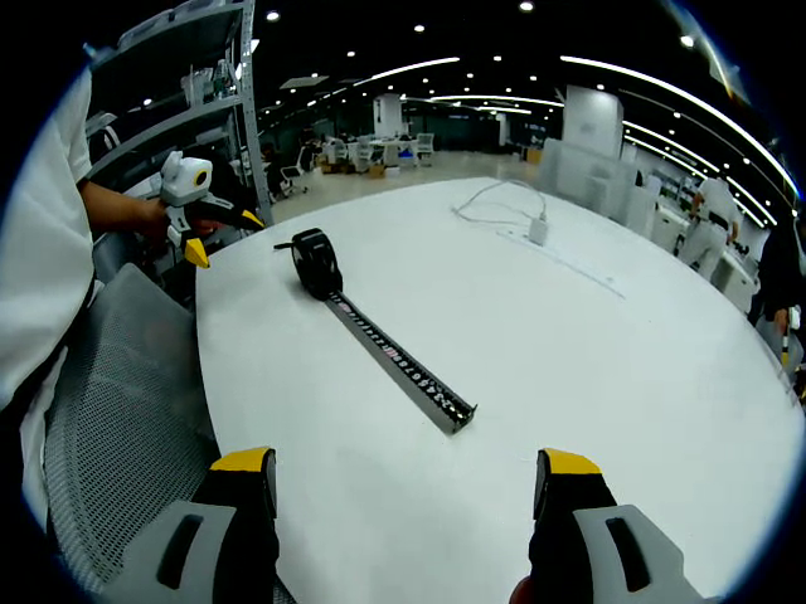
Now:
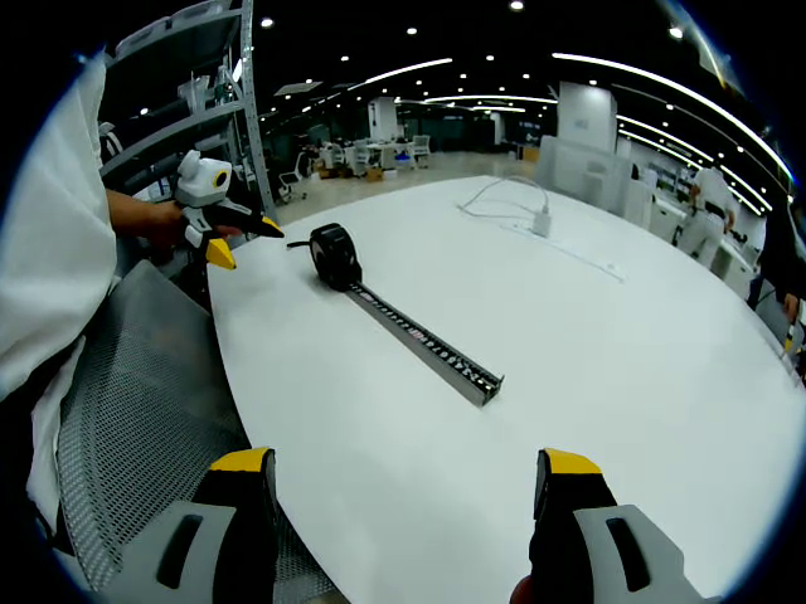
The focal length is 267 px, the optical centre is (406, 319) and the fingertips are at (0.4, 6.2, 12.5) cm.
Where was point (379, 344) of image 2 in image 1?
[355, 357]
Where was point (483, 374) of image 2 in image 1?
[455, 400]
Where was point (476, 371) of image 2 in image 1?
[448, 397]
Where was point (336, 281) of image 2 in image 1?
[316, 289]
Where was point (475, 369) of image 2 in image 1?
[447, 394]
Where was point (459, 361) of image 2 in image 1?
[431, 385]
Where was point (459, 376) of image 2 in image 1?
[430, 402]
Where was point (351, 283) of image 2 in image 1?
[331, 292]
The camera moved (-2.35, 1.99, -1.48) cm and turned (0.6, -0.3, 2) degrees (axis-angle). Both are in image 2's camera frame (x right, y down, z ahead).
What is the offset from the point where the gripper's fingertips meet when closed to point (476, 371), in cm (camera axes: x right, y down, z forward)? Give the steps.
In image 1: (448, 397)
Lens distortion: small
Corrected for the turn = (448, 397) rotated by (-0.6, 0.3, -2) degrees = (452, 399)
Parallax in y = 399 − 371 = 28 px
Pixels from centre = 399 − 319 = 80 px
Depth = (focal length × move down − pixels from centre × move ahead) ÷ parallax = (267 × 1.99 − 80 × (-1.48)) ÷ 28 = (531.33 − (-118.4)) ÷ 28 = 649.73 ÷ 28 = 23.2 cm
Right of the camera ≈ 6.3 cm
Down from the camera ≈ 4.7 cm
From the fingertips = (right, down, depth) − fingertips = (6.3, 4.7, 23.2) − (0.4, 6.2, 12.5) = (5.9, -1.5, 10.7) cm
Would closing now pinch that exact spot? no
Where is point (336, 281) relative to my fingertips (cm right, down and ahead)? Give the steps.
In image 1: (316, 289)
Lens distortion: too large to triangulate
Depth by eye ≈ 34.8 cm
Right of the camera ≈ -9.4 cm
Down from the camera ≈ -5.2 cm
From the fingertips = (right, down, depth) − fingertips = (-9.4, -5.2, 34.8) − (0.4, 6.2, 12.5) = (-9.8, -11.4, 22.3) cm
Would closing now pinch that exact spot? no
